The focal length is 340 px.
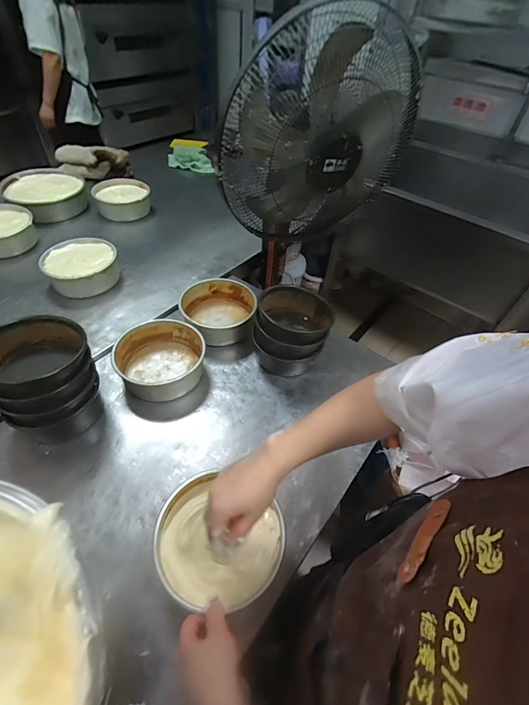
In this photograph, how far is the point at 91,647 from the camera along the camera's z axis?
0.243m

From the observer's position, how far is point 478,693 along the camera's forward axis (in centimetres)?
16.4

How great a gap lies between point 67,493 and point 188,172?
137.6 cm

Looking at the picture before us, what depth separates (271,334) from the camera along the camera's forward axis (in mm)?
710

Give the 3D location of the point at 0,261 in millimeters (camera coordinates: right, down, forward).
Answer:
(-773, -267, 1005)

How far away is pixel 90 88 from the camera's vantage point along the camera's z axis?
6.256 feet

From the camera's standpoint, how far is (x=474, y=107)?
1903 mm

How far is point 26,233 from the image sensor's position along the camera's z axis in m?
1.046

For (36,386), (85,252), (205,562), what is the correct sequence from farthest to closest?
(85,252)
(36,386)
(205,562)

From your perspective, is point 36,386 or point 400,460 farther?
point 400,460

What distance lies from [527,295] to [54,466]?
1609 millimetres

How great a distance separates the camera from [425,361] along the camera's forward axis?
1.186 feet

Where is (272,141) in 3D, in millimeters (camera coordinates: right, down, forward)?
(16, -411, 669)

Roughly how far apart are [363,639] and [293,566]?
12.10 inches

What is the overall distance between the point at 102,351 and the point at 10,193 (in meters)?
0.778

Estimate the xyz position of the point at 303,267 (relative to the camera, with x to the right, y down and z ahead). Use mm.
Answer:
(203, -442, 1782)

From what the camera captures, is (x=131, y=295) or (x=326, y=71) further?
(x=131, y=295)

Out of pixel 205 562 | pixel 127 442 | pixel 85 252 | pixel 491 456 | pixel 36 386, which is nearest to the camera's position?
pixel 491 456

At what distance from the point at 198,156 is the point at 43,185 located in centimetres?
64.4

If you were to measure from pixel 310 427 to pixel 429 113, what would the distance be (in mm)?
2356

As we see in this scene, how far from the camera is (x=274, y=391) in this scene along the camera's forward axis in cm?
76.9

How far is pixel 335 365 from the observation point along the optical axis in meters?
0.827

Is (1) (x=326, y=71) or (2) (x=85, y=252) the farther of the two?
(2) (x=85, y=252)
